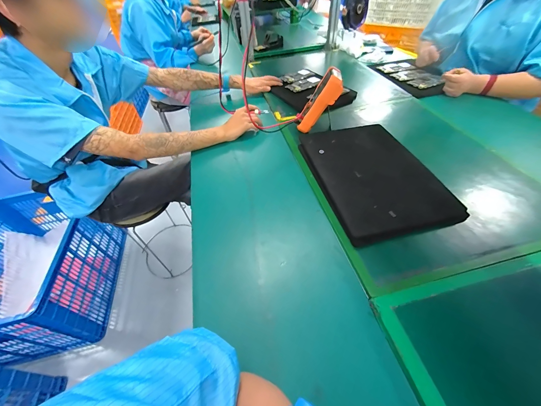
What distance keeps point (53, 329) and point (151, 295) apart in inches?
14.72

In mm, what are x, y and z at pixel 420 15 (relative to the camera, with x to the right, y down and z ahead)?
(1095, -1368, 1685)

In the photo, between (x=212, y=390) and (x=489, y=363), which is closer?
(x=212, y=390)

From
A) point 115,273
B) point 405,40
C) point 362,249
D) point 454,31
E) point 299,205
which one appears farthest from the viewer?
point 405,40

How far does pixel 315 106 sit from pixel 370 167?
23.3 cm

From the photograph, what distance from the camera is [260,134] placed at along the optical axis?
0.745 meters

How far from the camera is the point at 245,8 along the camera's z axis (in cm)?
95.0

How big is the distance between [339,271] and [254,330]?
18.1cm

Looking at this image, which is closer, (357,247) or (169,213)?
(357,247)

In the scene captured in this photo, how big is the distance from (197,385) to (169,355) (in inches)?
1.39

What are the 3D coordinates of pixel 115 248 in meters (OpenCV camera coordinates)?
(-0.827, 0.244, 1.231)

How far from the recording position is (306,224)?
1.691 feet

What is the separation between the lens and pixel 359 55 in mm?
1050

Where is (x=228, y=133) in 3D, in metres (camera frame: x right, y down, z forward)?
(-0.128, -0.212, 0.705)

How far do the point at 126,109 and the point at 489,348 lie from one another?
2337mm

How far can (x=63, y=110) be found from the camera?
1.856 feet

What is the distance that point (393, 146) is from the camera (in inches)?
23.02

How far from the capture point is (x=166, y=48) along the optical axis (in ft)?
3.804

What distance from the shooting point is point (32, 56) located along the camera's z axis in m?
0.569

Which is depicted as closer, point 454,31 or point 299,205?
point 299,205

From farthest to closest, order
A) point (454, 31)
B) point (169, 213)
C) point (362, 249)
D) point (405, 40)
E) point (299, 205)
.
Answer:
point (405, 40) → point (169, 213) → point (454, 31) → point (299, 205) → point (362, 249)

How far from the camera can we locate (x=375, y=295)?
0.380 meters

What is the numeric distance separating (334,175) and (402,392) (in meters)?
0.400
